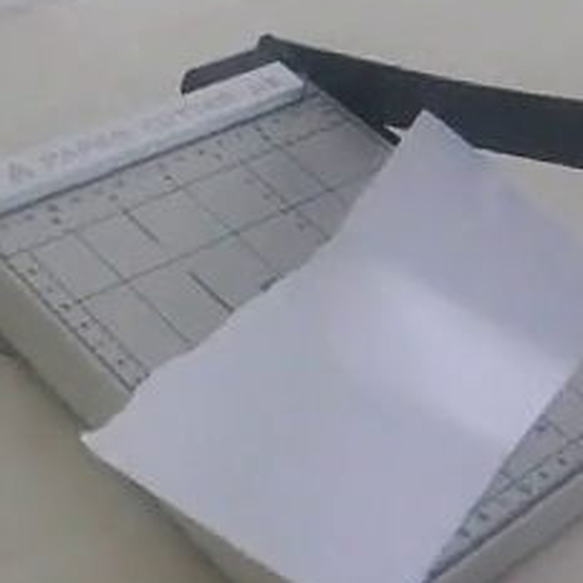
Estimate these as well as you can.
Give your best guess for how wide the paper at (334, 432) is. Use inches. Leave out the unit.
4.0
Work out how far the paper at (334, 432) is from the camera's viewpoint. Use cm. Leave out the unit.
39.0
